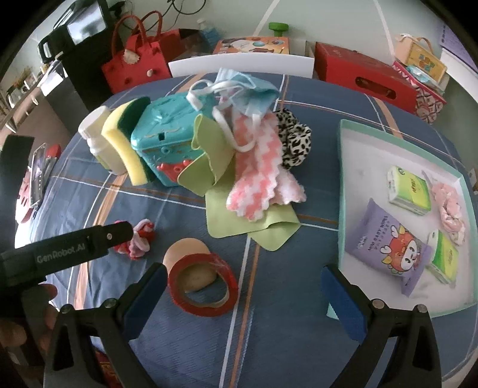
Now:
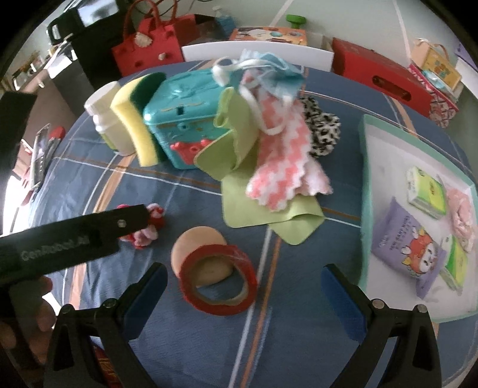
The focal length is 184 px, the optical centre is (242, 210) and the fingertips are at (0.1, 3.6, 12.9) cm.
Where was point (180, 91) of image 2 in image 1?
[161, 117]
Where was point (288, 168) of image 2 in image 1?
[261, 181]
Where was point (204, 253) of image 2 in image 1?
[189, 261]
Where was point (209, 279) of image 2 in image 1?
[195, 285]
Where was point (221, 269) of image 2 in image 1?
[205, 276]
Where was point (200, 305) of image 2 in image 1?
[189, 308]
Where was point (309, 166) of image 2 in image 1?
[281, 178]
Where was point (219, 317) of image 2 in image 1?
[206, 318]
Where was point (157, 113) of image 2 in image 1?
[142, 139]
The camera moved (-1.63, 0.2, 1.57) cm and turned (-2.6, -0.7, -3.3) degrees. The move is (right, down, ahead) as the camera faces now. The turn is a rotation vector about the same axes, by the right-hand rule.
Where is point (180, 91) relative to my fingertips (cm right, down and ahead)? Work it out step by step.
Match in image 1: (161, 117)
Lens distortion: too large to triangulate
Depth by eye ≈ 11.8 cm
Right of the camera ≈ -4.9 cm
Down from the camera ≈ -9.5 cm
Offset = (right, down, depth) - fingertips = (-4.9, -9.5, 11.8) - (0.1, 3.6, 12.9) = (-5.0, -13.1, -1.1) cm
Is that point where the fingertips would close? no
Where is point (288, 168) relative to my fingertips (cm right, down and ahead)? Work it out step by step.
Match in image 1: (261, 181)
Lens distortion: small
With the camera's turn undone = (261, 181) rotated by (2.6, 0.7, 3.3) degrees = (265, 174)
Disparity in x = 265 - 288 = -23 px
Pixels from centre = 265 - 242 = 23 px
Depth = (focal length · move right - pixels from centre · move ahead) / disparity = (184 · (-1.63) - 23 · 1.57) / (-23) = (-299.92 - 36.11) / (-23) = -336.03 / (-23) = 14.6 cm
Right of the camera ≈ 3.8 cm
Down from the camera ≈ -3.5 cm
Offset = (right, down, depth) - fingertips = (3.8, -3.5, 14.6) - (0.1, 3.6, 12.9) = (3.7, -7.1, 1.7) cm
Is that point where the fingertips would close? no
